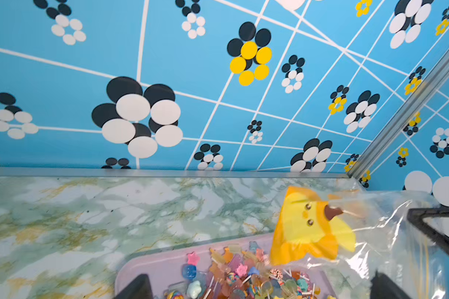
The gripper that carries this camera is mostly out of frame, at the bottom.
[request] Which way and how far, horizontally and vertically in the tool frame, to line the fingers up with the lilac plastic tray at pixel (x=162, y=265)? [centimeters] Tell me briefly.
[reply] It's 15.4 centimeters left and 25.7 centimeters down.
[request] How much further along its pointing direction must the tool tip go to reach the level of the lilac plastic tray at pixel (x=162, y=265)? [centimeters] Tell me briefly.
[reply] About 21.8 centimeters along the axis.
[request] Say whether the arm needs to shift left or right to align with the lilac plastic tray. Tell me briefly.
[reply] That's left.
